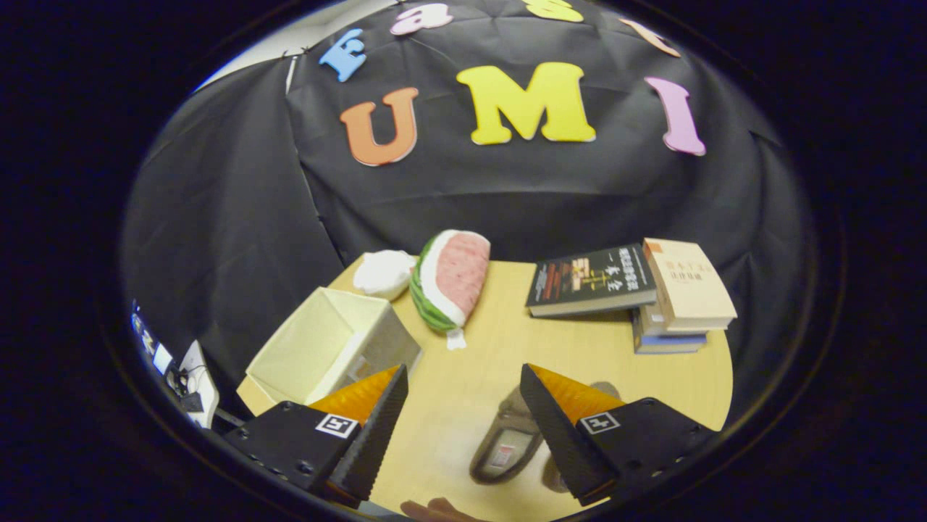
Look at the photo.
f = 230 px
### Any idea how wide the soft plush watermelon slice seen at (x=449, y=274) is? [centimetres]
Approx. 14.5 cm.

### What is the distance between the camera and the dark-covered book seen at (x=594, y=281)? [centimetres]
Approx. 41.4 cm.

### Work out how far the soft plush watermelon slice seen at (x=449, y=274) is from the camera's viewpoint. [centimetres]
Approx. 45.4 cm.

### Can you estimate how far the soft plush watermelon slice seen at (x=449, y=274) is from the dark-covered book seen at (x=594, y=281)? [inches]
Approx. 11.3 in.

